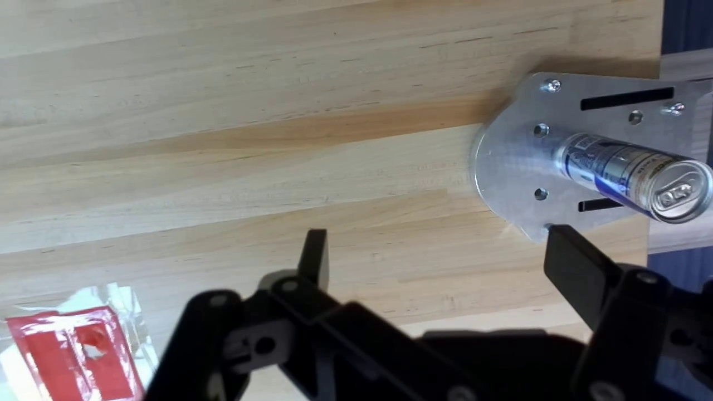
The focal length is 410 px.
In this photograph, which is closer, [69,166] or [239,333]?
[239,333]

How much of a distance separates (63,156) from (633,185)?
52.6cm

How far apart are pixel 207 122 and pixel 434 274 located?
0.973 ft

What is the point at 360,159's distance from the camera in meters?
0.430

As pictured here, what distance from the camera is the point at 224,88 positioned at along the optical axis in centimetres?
40.5

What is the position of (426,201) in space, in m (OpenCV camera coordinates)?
(0.073, 0.000, 0.445)

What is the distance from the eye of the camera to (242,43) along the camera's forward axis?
394 mm

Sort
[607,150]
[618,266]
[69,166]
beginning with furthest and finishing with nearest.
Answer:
[69,166]
[607,150]
[618,266]

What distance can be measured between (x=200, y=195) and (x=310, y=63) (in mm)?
180

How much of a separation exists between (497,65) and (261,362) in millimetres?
382

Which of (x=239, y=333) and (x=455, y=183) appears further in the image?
(x=455, y=183)

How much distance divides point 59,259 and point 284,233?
250 mm

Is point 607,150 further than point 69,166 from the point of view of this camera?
No

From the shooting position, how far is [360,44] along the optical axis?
1.307ft

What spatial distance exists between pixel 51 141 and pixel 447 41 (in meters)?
0.410

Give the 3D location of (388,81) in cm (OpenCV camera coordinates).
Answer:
(2.8, -12.1, 40.9)

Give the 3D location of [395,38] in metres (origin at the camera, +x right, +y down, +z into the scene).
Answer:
(0.035, -0.159, 0.398)

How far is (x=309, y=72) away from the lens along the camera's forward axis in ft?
1.325

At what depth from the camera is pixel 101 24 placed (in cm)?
38.6

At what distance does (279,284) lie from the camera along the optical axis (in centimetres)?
11.5

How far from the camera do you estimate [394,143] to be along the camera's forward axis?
426 mm

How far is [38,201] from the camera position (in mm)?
432

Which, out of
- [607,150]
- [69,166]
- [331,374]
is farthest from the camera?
[69,166]
